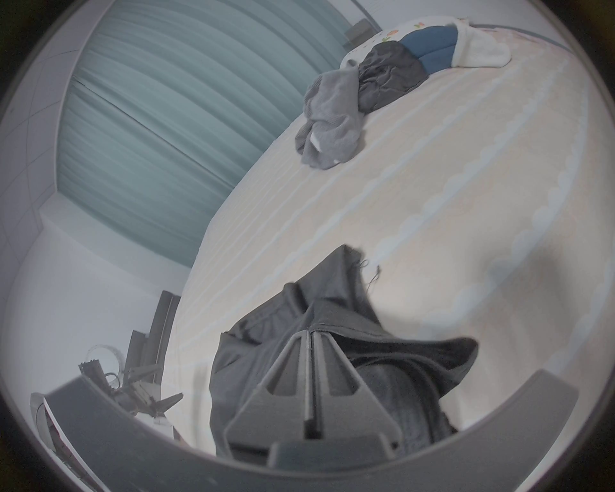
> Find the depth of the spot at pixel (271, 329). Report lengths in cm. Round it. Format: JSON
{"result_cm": 18}
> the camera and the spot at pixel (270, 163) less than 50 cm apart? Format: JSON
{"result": false}
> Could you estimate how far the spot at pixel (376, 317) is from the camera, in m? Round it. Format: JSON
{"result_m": 0.12}
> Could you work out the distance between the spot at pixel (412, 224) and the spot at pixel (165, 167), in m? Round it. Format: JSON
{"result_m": 1.87}
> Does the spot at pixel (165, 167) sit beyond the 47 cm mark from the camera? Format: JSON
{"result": true}
